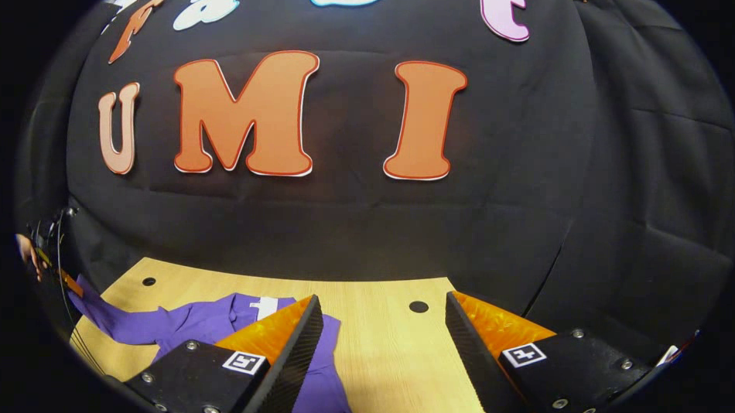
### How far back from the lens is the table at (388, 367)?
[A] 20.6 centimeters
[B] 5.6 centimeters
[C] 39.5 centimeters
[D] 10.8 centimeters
C

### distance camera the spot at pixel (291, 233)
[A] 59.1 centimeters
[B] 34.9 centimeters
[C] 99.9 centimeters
A

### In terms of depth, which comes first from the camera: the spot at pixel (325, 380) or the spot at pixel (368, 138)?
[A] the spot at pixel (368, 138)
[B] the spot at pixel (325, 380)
B

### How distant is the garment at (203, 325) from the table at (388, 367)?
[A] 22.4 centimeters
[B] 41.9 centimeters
B

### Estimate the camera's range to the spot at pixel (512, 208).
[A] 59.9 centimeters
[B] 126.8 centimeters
A

